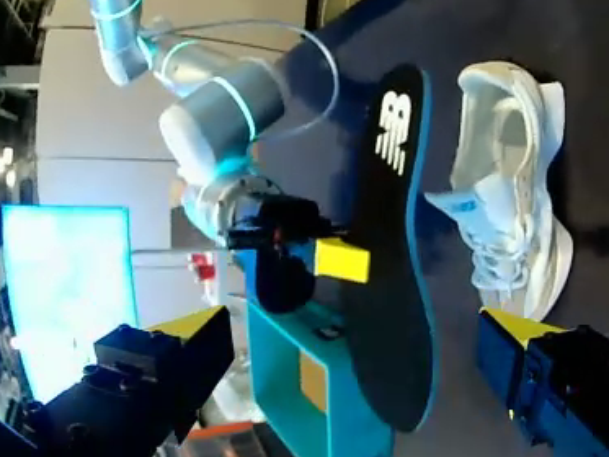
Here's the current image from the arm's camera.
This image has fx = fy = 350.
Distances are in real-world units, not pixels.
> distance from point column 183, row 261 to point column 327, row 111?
204 cm
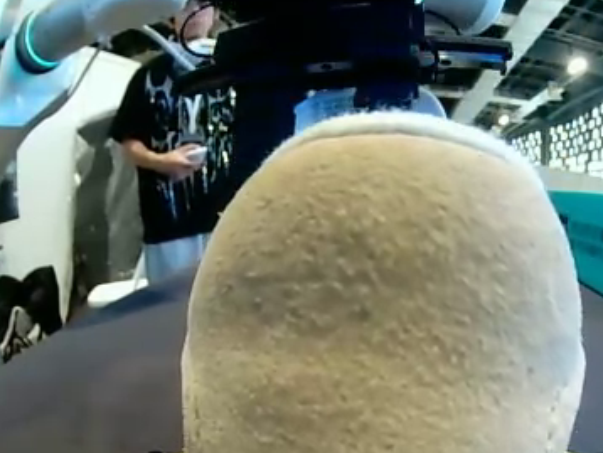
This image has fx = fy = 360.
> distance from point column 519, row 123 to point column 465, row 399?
688 cm
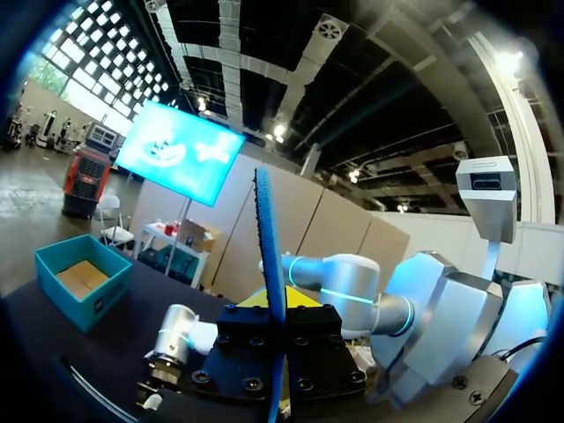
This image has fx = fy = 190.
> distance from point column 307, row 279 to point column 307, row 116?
604 cm
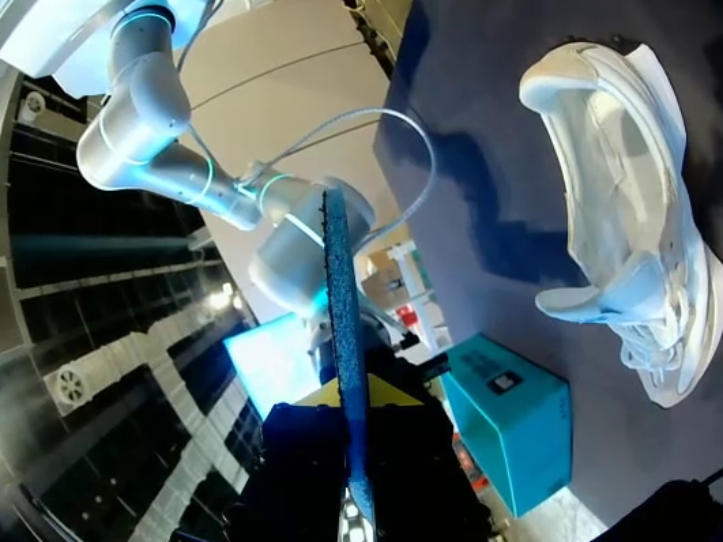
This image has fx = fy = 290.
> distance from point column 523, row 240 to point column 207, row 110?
244 cm
